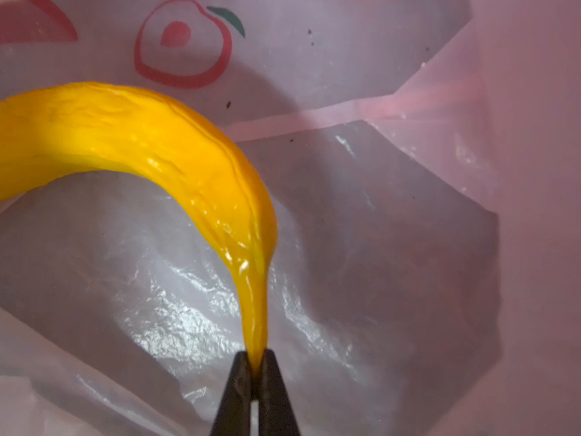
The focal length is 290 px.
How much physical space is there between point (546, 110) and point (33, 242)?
0.252m

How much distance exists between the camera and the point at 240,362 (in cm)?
8.8

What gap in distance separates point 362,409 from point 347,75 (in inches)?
5.75

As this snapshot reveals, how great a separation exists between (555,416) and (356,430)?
8.6 cm

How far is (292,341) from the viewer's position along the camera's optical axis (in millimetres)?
142

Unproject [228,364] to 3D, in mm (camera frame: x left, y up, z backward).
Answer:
(30, -64, -138)

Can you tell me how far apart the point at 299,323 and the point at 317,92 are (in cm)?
10.4

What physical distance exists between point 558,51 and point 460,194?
0.078 metres

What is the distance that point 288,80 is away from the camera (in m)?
0.143

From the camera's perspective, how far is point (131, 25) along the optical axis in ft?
0.451

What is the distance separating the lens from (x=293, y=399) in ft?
0.466

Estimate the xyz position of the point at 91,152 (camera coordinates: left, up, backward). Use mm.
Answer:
(71, 22, -95)

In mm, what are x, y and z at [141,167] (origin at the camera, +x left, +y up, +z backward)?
(51, 16, -94)

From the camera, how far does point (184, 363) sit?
0.449 feet

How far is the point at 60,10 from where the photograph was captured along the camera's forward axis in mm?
134

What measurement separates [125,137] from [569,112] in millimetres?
193

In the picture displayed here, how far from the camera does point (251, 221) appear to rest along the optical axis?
0.086 meters

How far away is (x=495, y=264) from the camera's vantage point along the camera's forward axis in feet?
0.492
